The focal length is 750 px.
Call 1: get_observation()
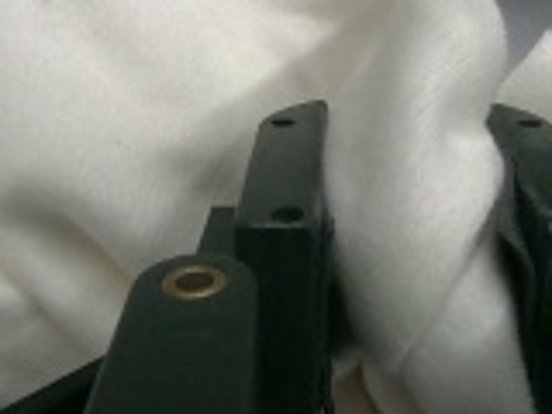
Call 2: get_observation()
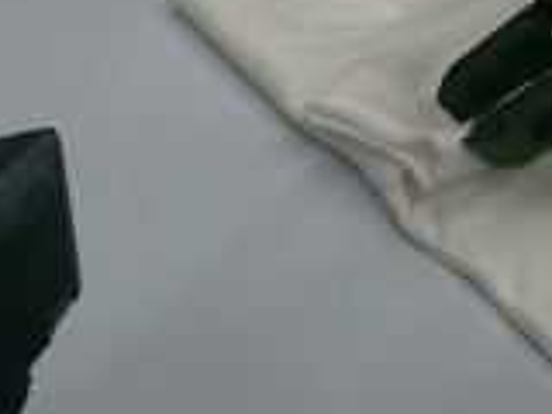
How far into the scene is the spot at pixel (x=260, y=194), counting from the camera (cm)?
Around 24.5cm.
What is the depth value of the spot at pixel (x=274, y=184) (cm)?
Around 24.8cm.
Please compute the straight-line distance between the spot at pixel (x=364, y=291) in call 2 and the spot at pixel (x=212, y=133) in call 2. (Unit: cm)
That's roughly 8.0cm.
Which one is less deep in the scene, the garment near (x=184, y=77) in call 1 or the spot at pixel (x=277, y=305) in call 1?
The nearer one is the spot at pixel (x=277, y=305) in call 1.
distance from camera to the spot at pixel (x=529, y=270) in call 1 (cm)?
8.2cm from the camera.
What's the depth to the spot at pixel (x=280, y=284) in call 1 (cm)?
Roughly 8.2cm from the viewpoint.
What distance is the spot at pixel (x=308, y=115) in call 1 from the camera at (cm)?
Looks like 10.6cm.
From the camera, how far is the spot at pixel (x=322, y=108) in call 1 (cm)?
The depth is 10.8cm.
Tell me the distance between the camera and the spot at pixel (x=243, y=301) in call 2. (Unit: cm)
I'd say 22.0cm.
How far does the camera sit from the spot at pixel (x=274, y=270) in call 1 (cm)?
8.1cm.
